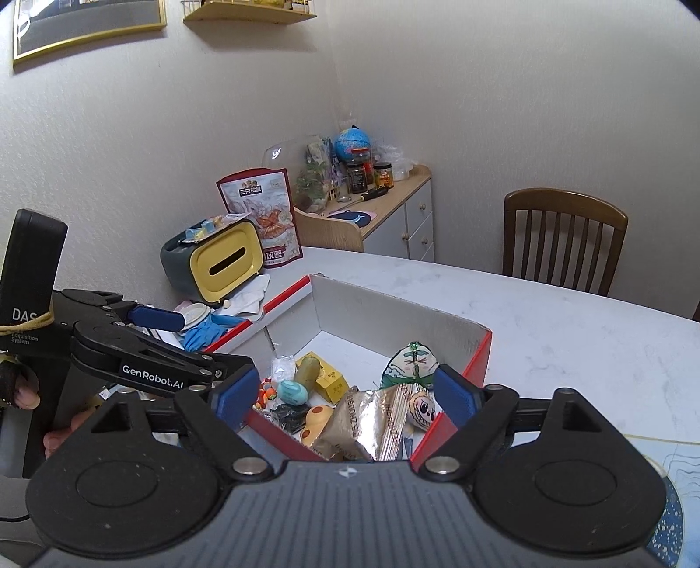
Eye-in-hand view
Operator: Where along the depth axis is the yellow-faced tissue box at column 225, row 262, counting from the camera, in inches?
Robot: Close to 25 in.
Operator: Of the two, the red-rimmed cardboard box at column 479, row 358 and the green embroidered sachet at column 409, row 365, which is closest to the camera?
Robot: That would be the red-rimmed cardboard box.
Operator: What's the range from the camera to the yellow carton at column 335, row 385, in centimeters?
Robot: 40 cm, roughly.
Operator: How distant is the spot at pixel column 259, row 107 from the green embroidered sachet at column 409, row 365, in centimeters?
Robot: Roughly 84 cm in a straight line.
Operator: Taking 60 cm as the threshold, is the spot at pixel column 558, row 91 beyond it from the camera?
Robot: yes
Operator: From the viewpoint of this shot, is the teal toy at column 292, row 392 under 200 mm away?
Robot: no
